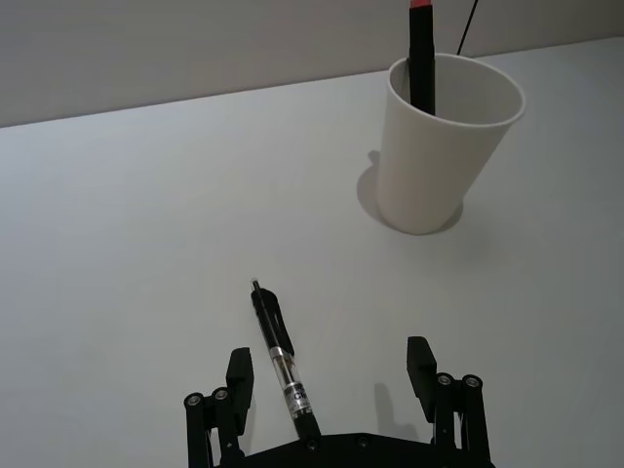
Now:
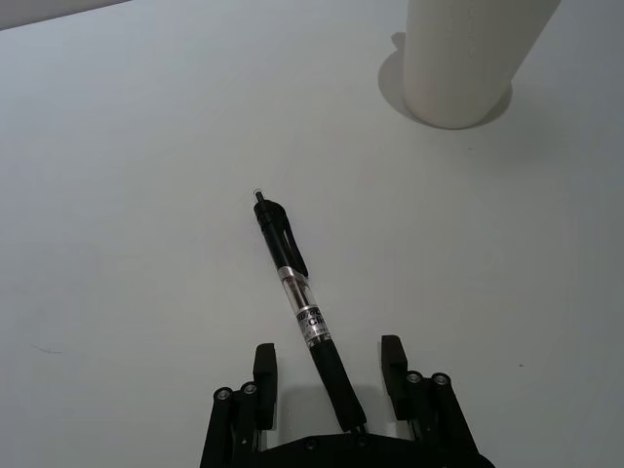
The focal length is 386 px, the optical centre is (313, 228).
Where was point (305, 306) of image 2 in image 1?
[291, 382]
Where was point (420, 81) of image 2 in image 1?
[391, 196]
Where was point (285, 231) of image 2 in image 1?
[276, 316]
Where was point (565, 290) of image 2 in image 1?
[507, 375]
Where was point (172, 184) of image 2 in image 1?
[180, 270]
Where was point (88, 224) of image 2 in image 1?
[104, 303]
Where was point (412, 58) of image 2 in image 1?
[385, 178]
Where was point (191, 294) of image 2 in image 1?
[193, 370]
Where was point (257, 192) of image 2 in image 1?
[254, 281]
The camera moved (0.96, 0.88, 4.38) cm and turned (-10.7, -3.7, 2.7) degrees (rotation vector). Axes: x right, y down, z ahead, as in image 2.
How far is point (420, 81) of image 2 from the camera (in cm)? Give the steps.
In image 1: (391, 196)
Lens distortion: small
Corrected for the turn = (391, 196) rotated by (10.7, 3.7, -2.7) degrees = (417, 116)
Shift in y = 116 − 81 = 35 px
Pixels from centre = 116 − 228 = -112 px
Depth = (focal length × move down − pixels from centre × move ahead) ÷ shift = (386 × 0.88 − (-112) × 4.38) ÷ 35 = (339.68 − (-490.56)) ÷ 35 = 830.24 ÷ 35 = 23.7 cm
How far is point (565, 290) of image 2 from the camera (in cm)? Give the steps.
In image 1: (507, 375)
Lens distortion: small
Corrected for the turn = (507, 375) rotated by (10.7, 3.7, -2.7) degrees = (534, 291)
Shift in x = 534 − 565 = -31 px
Pixels from centre = 534 − 313 = 221 px
Depth = (focal length × move right − pixels from centre × move ahead) ÷ shift = (386 × 0.96 − 221 × 4.38) ÷ (-31) = (370.56 − 967.98) ÷ (-31) = -597.42 ÷ (-31) = 19.3 cm
